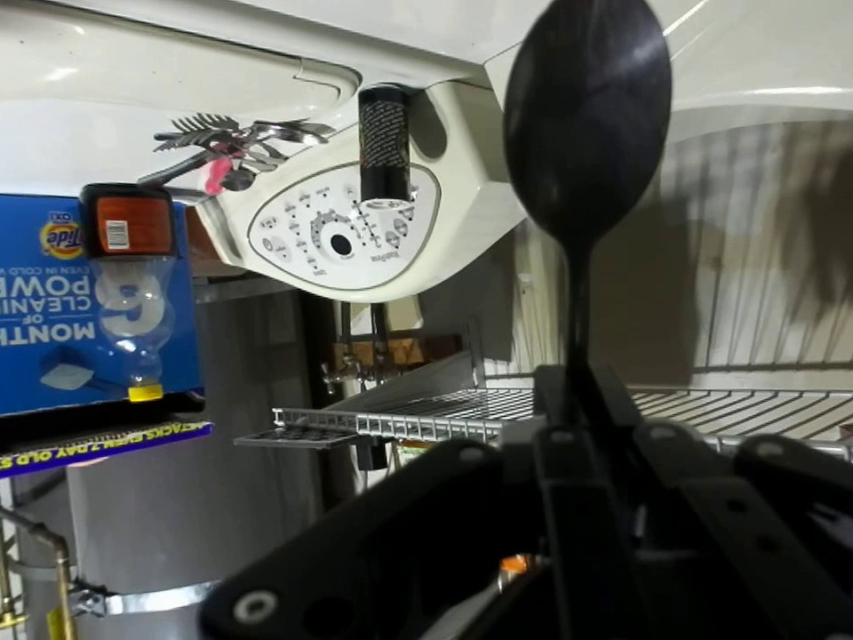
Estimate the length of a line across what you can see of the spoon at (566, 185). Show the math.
True span ≈ 3.2 cm
Opposite edges: (513, 185), (648, 185)
Span in pixels = 648 - 513 = 135 px
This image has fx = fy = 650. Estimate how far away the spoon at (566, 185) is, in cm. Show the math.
Distance from the camera = focal length · true span / span in pixels = 650 · 3.2 / 135 = 15.4 cm
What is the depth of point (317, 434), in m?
0.830
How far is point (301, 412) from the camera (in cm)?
87.1
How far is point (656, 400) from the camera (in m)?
0.811
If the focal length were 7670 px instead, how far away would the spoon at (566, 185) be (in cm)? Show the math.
Distance from the camera = focal length · true span / span in pixels = 7670 · 3.2 / 135 = 181.8 cm
